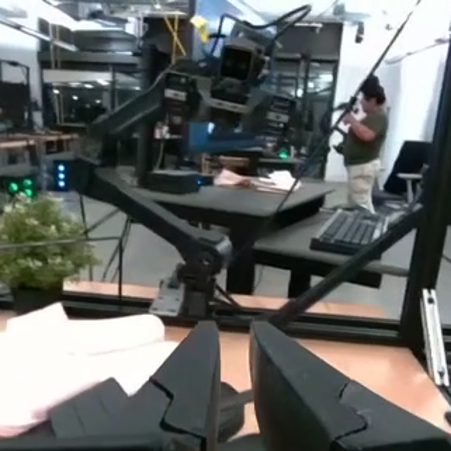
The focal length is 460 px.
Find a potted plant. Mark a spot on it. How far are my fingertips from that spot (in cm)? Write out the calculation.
Where the fingertips would meet: pixel (232, 336), depth ≈ 11.0 cm
Potted plant: pixel (33, 269), depth ≈ 66.6 cm
Ahead = object depth - fingertip depth = 66.6 - 11.0 = 55.6 cm
Right of the fingertips ≈ -24.1 cm
Down from the fingertips ≈ -0.2 cm
Distance = √(ahead² + right² + down²) = √(55.6² + (-24.1)² + (-0.2)²) = 60.6 cm
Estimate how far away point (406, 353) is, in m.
0.75
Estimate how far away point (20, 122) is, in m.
5.26
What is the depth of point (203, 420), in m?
0.06
